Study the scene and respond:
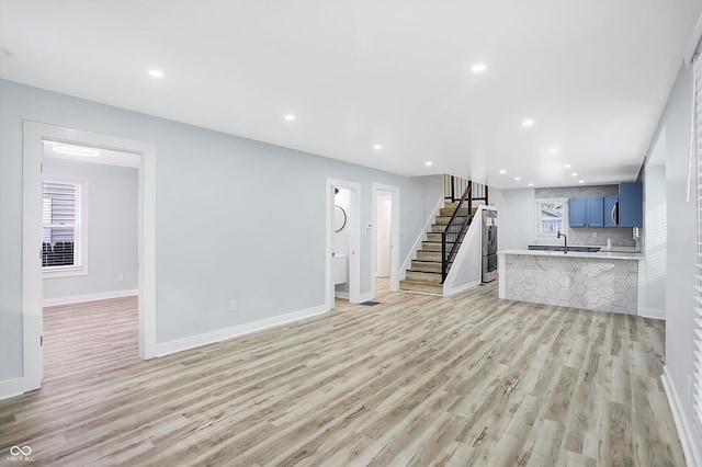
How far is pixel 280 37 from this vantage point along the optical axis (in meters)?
2.15

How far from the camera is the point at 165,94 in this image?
10.1 feet

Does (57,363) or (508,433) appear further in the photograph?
(57,363)

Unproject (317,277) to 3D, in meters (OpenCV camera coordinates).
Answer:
(-0.53, 0.71, 5.61)

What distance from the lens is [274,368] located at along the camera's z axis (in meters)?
3.42

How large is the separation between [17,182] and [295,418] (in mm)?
2941

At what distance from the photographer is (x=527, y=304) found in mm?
6445

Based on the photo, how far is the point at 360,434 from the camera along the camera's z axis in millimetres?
2330

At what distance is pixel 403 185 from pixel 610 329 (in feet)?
14.5

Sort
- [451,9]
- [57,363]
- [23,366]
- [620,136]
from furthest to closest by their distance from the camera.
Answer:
[620,136] → [57,363] → [23,366] → [451,9]

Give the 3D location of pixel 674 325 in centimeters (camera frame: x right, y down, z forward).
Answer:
(245, 69, 266)

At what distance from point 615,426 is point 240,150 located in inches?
178

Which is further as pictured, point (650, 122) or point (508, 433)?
point (650, 122)

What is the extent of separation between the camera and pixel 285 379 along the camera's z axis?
3.18 m

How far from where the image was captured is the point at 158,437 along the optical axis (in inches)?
90.1

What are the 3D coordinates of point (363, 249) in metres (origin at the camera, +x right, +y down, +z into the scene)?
(0.24, 0.30, 6.64)

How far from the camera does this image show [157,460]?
2.05 metres

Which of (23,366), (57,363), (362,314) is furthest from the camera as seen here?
(362,314)

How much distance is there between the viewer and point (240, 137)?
4.48m

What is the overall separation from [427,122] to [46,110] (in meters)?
3.55

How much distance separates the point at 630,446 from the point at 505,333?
7.89ft

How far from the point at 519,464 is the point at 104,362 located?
12.6 feet

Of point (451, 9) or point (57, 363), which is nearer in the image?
point (451, 9)
